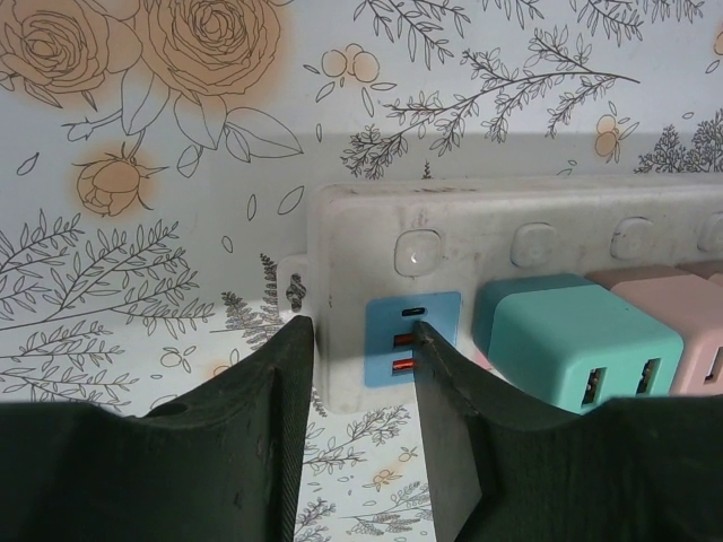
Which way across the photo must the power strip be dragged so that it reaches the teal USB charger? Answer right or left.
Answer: Right.
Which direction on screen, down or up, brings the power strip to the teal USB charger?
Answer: Down.
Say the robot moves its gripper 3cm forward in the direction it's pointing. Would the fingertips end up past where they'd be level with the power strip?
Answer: Yes.
